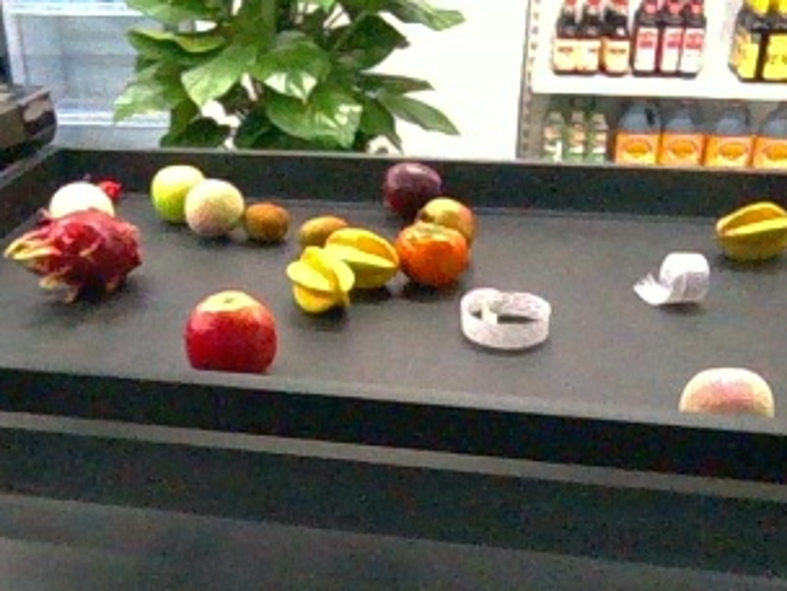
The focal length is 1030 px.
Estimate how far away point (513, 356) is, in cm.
112.9
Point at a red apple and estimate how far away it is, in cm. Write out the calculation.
Pixel: (229, 325)
Edges: (185, 331), (275, 331)
Apparent span = 275 − 185 = 90 px
Physical span ≈ 9.3 cm
Distance = focal length × physical span / apparent span = 1030 × 9.3 / 90 = 106.4 cm
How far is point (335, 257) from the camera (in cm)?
124.4
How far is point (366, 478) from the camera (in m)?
0.819
